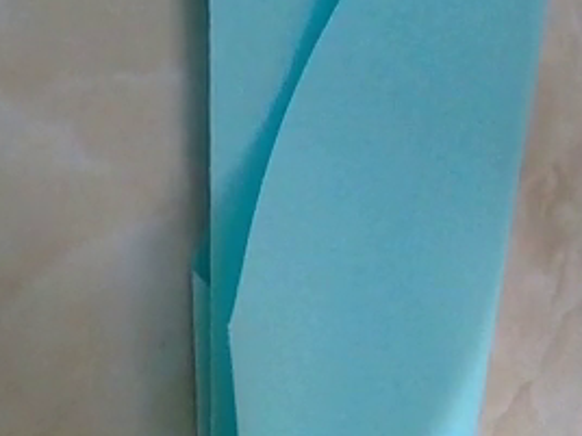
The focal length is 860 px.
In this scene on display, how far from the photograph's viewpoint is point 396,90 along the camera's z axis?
11.5cm

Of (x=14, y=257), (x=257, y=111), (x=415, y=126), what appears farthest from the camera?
(x=415, y=126)

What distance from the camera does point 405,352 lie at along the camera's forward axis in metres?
0.119

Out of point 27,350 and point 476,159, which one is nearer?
point 27,350

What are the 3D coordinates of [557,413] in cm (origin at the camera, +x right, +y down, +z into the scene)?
(5.7, 4.2, 18.4)

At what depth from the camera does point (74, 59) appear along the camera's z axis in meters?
0.078

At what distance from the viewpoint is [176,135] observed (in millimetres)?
88

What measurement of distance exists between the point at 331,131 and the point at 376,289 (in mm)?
22

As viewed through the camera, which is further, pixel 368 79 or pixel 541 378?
pixel 541 378

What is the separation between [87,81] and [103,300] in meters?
0.020

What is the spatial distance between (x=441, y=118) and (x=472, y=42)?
0.045 feet

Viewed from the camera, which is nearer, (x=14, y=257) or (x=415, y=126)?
(x=14, y=257)

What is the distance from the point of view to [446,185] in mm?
126

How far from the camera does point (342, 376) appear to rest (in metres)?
0.108

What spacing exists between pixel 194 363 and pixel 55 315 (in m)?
0.020

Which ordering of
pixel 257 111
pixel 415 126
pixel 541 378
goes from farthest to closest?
pixel 541 378
pixel 415 126
pixel 257 111

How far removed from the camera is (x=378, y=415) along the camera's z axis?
11.4 cm

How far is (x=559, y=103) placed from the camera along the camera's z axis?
0.174 meters

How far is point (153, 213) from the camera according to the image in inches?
3.38

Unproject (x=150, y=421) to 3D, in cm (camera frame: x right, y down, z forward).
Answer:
(-1.4, 2.1, 8.6)

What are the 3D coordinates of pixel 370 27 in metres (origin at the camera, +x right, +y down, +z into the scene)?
(0.010, -0.024, 0.110)

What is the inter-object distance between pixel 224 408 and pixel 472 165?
0.193 ft
